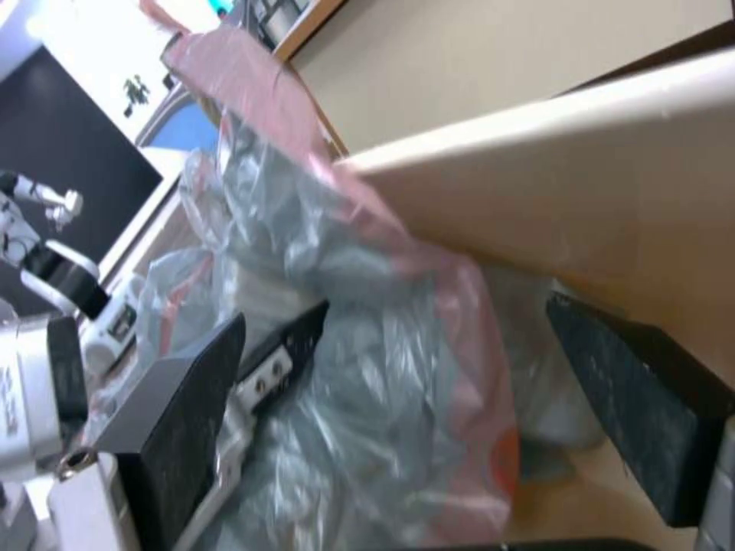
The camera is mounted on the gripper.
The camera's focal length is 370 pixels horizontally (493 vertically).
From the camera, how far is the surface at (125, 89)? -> Somewhere near 443.1 cm.
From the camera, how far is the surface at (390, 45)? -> Somewhere near 38.4 cm.
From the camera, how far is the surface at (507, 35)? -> Somewhere near 32.9 cm.
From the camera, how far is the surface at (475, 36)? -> Somewhere near 34.0 cm.
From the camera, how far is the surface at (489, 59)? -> Somewhere near 34.9 cm.
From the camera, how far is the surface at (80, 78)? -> Somewhere near 417.0 cm.
